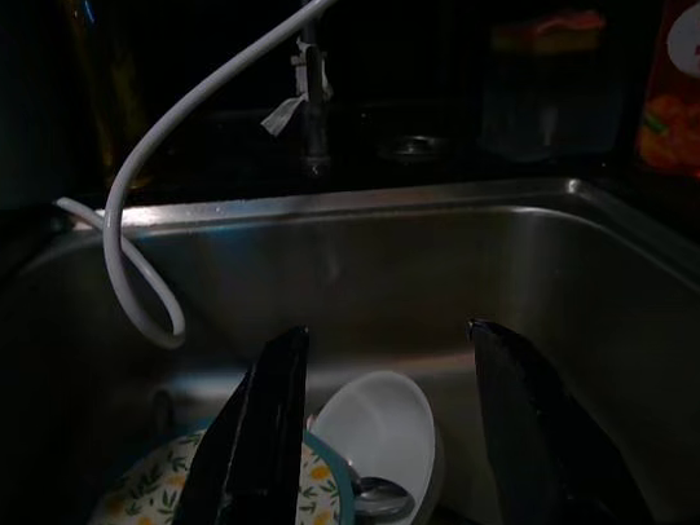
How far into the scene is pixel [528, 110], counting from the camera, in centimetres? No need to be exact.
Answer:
The estimated depth of pixel [528, 110] from the camera is 54 cm.
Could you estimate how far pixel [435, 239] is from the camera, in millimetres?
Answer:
Pixel [435, 239] has a depth from the camera of 542 mm.
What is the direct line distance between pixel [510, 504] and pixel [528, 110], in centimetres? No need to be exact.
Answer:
The segment joining pixel [510, 504] and pixel [528, 110] has a length of 52 cm.
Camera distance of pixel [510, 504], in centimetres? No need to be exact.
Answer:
Pixel [510, 504] sits 8 cm from the camera.
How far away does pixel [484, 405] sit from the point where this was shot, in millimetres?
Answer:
Pixel [484, 405] sits 104 mm from the camera.
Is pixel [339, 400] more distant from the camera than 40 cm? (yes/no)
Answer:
yes
